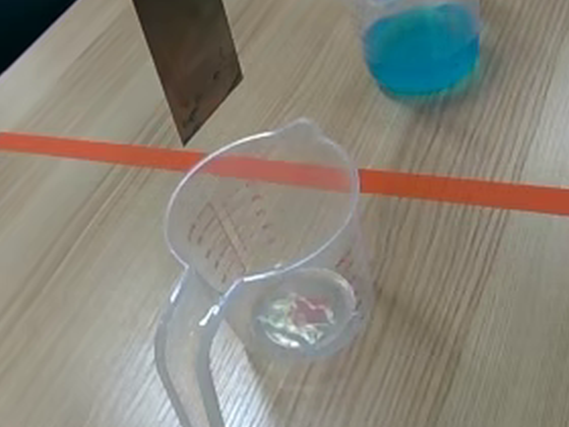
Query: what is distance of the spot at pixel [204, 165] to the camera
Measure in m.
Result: It's about 0.398 m away.
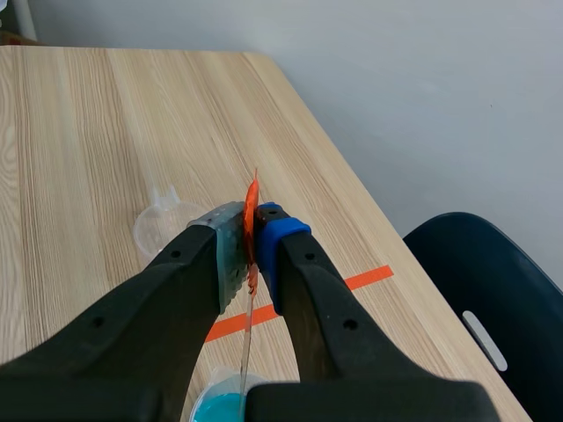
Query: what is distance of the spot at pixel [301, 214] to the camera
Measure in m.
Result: It's about 0.600 m away.
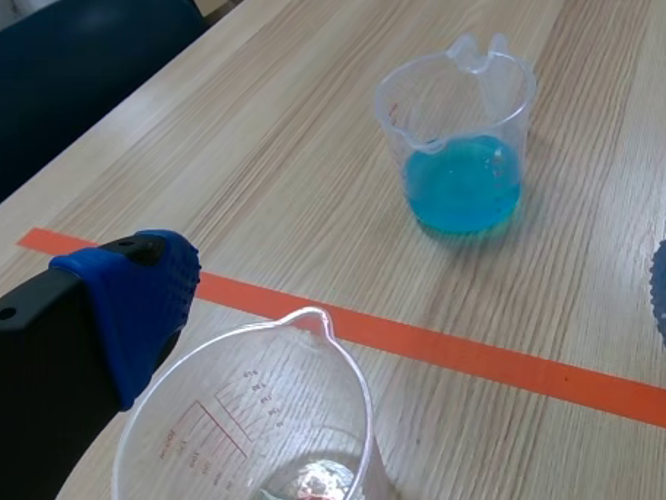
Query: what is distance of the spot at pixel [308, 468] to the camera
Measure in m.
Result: It's about 0.276 m away.
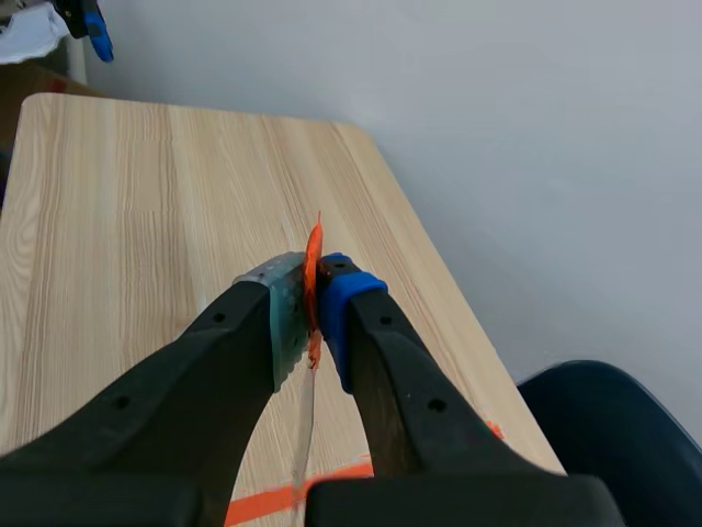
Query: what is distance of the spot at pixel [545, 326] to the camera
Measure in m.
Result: It's about 1.143 m away.
